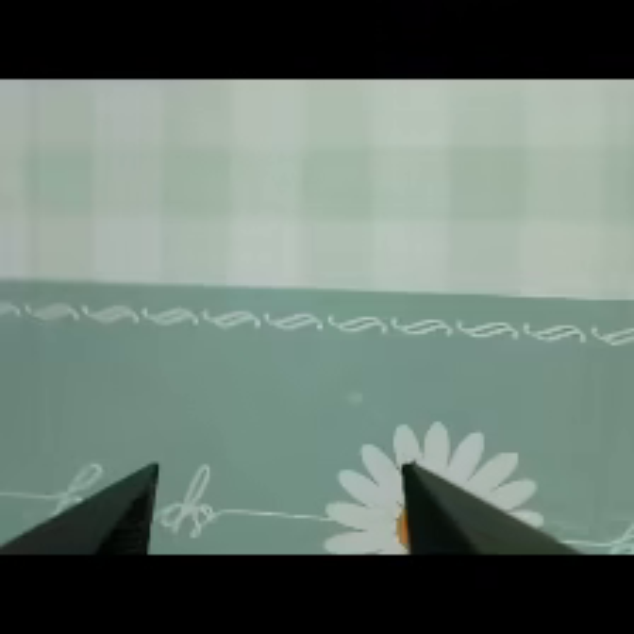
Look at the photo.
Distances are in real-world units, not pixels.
the point at (111, 117) → the point at (346, 358) length = 196 millimeters
estimated depth of the point at (111, 117) = 380 millimeters
the point at (111, 315) distance to camera = 385 millimeters
